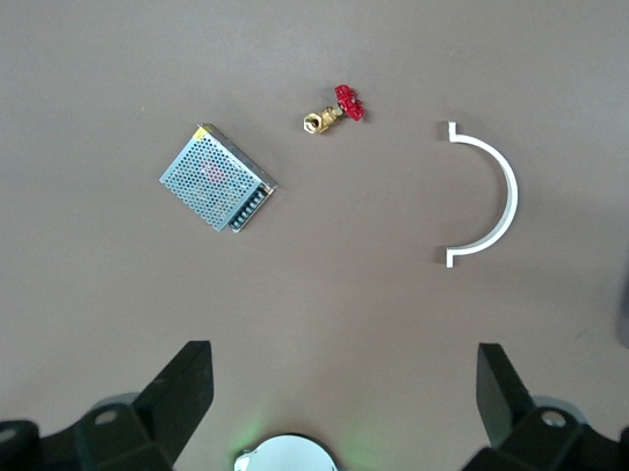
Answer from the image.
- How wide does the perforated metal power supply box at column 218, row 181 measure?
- approximately 12.7 cm
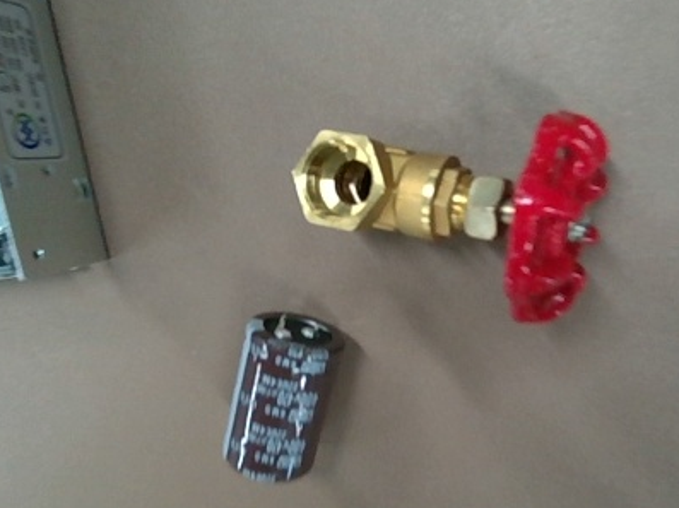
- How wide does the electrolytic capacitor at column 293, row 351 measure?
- approximately 2.8 cm
